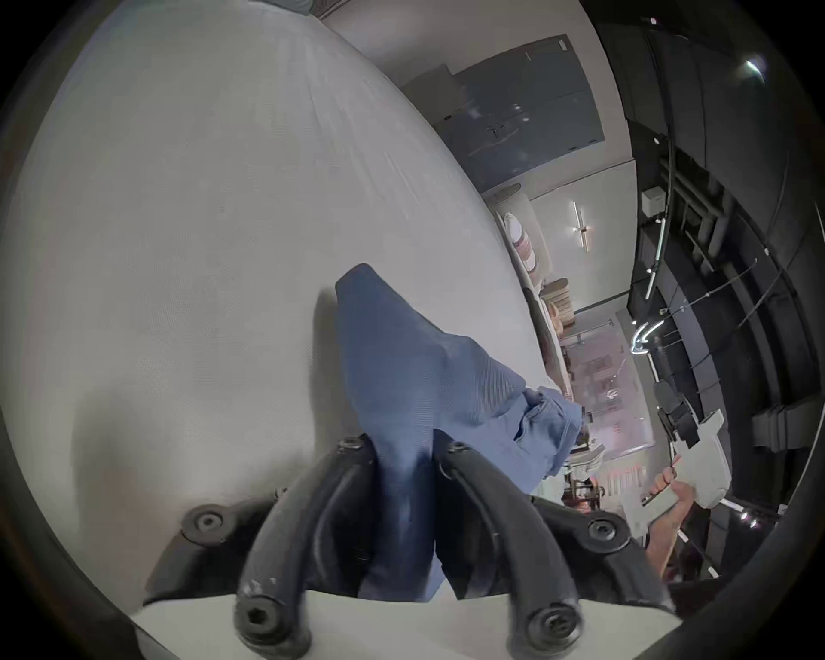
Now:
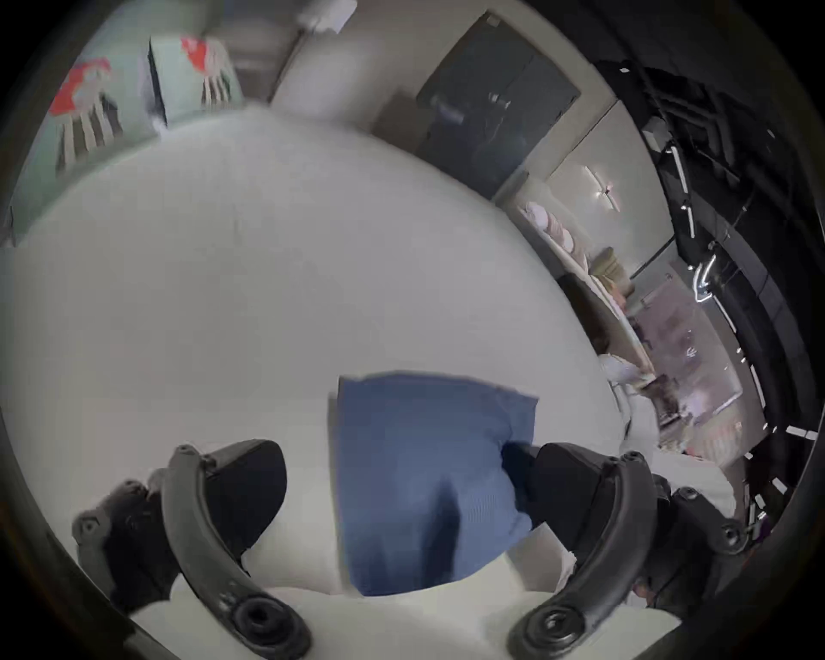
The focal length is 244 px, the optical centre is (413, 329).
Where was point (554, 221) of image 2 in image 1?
[526, 238]
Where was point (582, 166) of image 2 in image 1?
[571, 200]
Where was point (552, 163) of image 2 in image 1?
[544, 187]
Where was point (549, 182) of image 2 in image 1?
[534, 202]
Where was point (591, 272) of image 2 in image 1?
[541, 295]
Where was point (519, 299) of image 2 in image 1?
[499, 295]
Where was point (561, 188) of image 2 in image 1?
[542, 212]
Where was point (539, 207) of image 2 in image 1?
[516, 221]
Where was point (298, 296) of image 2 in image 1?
[357, 214]
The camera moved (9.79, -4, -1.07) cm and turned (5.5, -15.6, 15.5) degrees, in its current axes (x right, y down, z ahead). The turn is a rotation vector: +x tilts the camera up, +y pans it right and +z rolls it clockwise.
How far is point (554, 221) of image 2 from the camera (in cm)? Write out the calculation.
Match in image 1: (526, 238)
Lens distortion: too large to triangulate
Depth by eye ≈ 246.7 cm
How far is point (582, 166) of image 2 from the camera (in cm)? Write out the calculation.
Match in image 1: (571, 200)
Lens distortion: too large to triangulate
Depth by eye ≈ 223.9 cm
